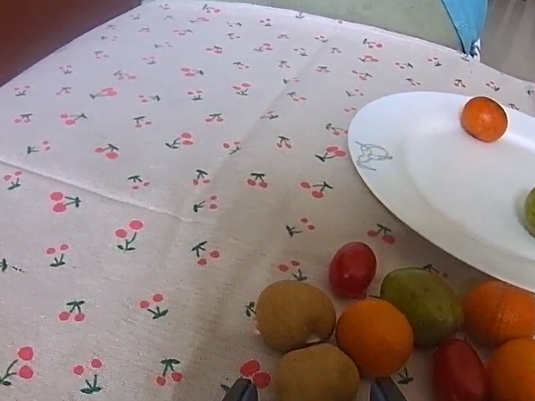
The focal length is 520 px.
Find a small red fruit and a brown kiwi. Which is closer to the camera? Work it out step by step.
Small red fruit: pixel (352, 269), depth ≈ 21.4 cm
Brown kiwi: pixel (316, 380), depth ≈ 16.8 cm
Depths: 16.8 < 21.4
Closer: brown kiwi
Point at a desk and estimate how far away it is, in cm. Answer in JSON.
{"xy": [54, 176], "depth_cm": 24.0}
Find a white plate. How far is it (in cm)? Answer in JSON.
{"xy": [427, 204], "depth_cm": 26.0}
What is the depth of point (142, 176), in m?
0.252
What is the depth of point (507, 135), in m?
0.342
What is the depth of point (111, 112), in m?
0.289
